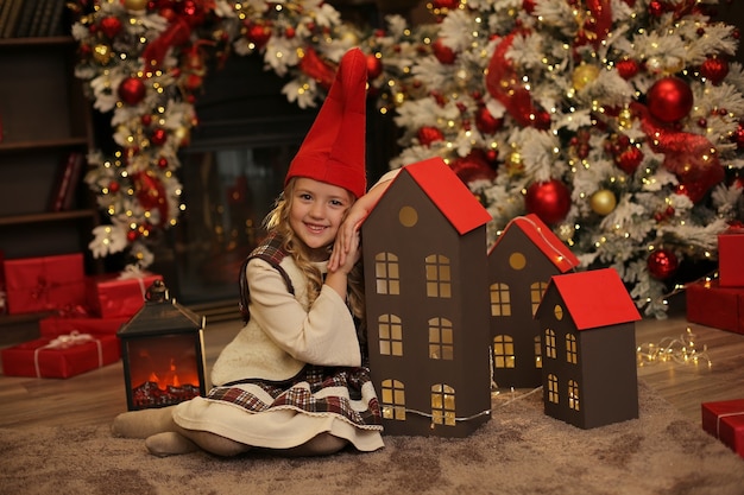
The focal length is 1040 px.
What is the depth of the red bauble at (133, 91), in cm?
403.1
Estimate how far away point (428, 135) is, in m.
4.188
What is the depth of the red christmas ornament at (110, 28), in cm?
399.0
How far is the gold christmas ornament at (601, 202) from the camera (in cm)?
369.5
